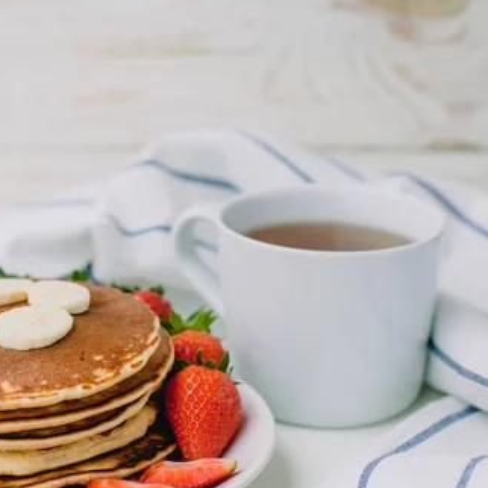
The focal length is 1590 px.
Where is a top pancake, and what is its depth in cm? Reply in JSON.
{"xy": [2, 367], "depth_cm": 61.9}
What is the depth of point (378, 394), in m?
0.712
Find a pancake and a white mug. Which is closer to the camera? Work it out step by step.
Pancake: at (20, 417), depth: about 59.9 cm
White mug: at (323, 300), depth: about 68.8 cm
Depths: 59.9 < 68.8
Closer to the camera: pancake
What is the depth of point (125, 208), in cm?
85.5
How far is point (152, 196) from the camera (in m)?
0.862
